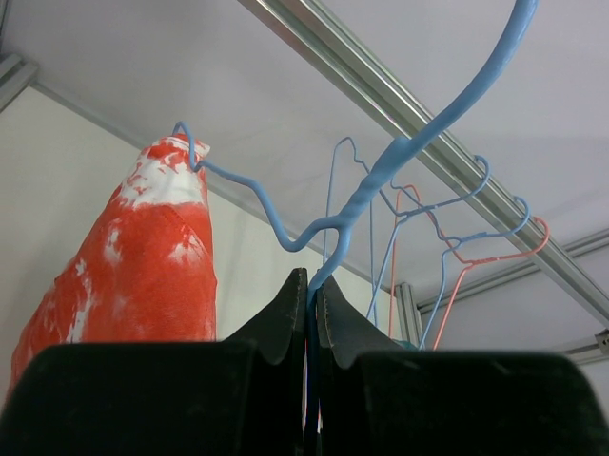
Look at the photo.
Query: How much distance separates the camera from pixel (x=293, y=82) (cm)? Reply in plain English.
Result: I'd estimate 62.5 cm.
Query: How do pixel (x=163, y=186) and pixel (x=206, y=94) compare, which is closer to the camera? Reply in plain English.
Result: The nearer one is pixel (x=163, y=186).
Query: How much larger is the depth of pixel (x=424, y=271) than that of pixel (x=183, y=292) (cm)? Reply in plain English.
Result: Pixel (x=424, y=271) is 82.4 cm farther back.
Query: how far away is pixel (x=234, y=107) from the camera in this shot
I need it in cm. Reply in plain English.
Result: 66.8 cm or so.
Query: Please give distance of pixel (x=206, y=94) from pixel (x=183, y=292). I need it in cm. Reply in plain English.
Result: The distance is about 50.9 cm.
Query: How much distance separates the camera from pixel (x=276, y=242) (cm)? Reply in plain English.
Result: Approximately 85.9 cm.
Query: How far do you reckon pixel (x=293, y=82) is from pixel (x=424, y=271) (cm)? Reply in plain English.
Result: I'd say 67.1 cm.
